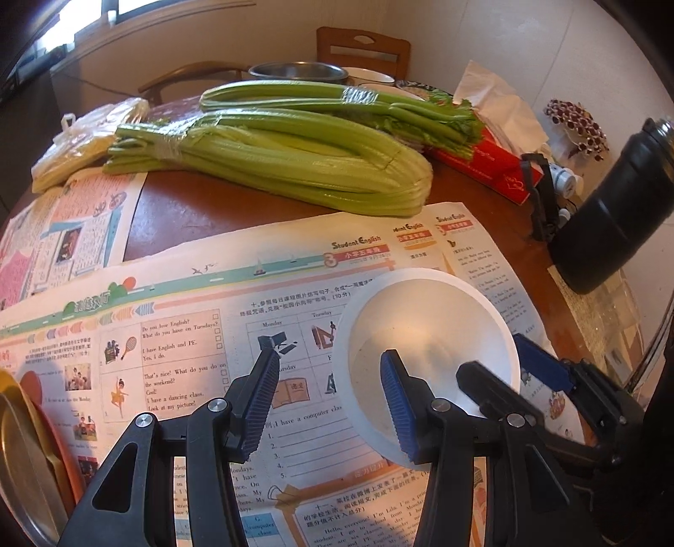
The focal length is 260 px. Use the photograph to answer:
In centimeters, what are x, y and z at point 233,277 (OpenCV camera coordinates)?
(-7.2, -0.8, 17.9)

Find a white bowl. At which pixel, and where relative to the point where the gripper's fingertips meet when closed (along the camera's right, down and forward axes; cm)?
(434,337), offset (6.9, -0.2, 3.5)

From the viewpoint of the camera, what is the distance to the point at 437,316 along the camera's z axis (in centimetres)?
15.6

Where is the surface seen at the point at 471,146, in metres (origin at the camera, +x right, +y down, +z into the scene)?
(0.145, -0.148, 0.214)

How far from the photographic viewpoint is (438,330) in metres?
0.161

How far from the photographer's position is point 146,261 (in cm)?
17.4

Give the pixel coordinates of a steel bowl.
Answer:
(299,72)

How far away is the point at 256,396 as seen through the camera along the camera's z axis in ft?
0.282

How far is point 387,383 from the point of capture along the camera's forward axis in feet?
0.352

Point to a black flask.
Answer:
(619, 211)

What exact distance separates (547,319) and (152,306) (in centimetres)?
36.5

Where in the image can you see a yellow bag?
(80, 143)

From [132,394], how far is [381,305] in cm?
17.2

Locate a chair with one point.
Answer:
[362, 46]

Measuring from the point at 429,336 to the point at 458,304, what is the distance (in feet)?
0.106

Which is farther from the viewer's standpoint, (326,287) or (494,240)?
(494,240)

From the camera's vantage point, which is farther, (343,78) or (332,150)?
(343,78)

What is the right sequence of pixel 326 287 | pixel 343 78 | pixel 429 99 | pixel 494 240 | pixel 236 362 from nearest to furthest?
pixel 236 362
pixel 326 287
pixel 429 99
pixel 494 240
pixel 343 78

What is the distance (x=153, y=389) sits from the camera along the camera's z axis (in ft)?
0.422

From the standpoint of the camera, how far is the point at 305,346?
162 mm

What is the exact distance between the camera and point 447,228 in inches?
9.56

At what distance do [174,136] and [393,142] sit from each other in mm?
211
